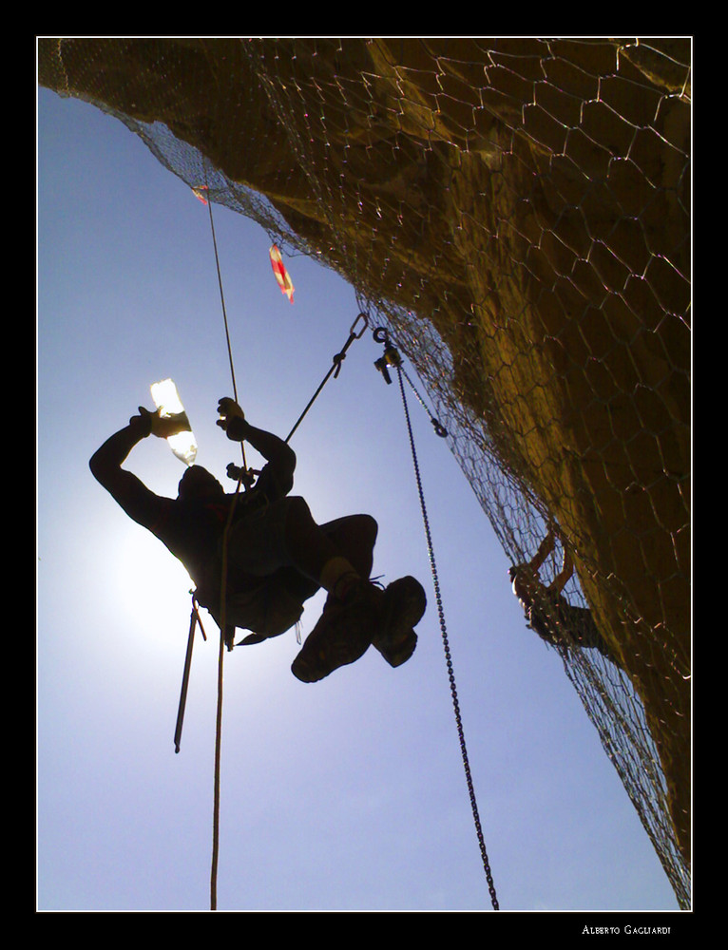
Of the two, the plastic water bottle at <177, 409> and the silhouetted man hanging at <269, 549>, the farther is the plastic water bottle.
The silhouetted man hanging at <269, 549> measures 0.4 m across.
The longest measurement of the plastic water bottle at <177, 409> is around 0.3 m.
